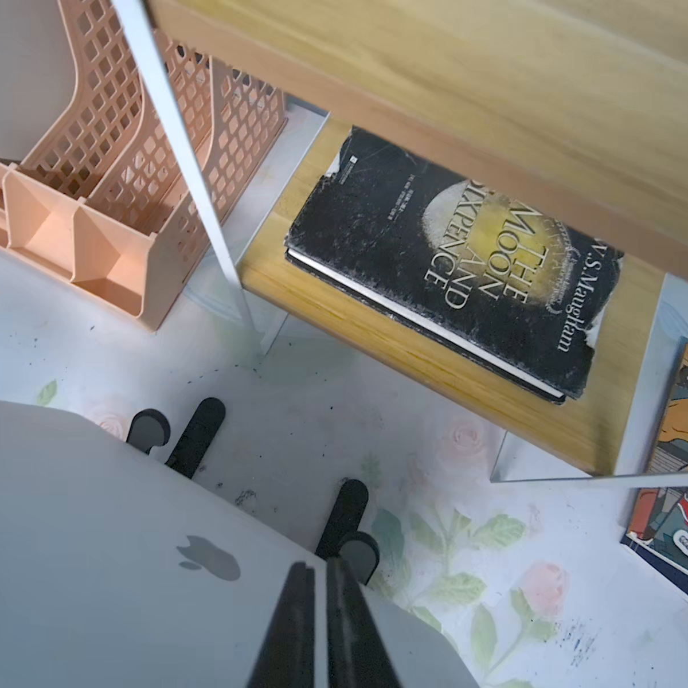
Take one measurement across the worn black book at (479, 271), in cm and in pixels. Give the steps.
Real span ≈ 20.9 cm
Edges: (315, 184), (591, 330)
Span in the image = sqrt((591 - 315)^2 + (330 - 184)^2) = 312 px
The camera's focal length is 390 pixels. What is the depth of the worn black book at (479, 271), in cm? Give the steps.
Depth = focal length * real span / span in the image = 390 * 20.9 / 312 = 26.1 cm
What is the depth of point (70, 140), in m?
0.40
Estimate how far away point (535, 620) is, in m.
0.38
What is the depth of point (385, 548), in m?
0.39
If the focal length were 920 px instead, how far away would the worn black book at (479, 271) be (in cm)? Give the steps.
Depth = focal length * real span / span in the image = 920 * 20.9 / 312 = 61.6 cm
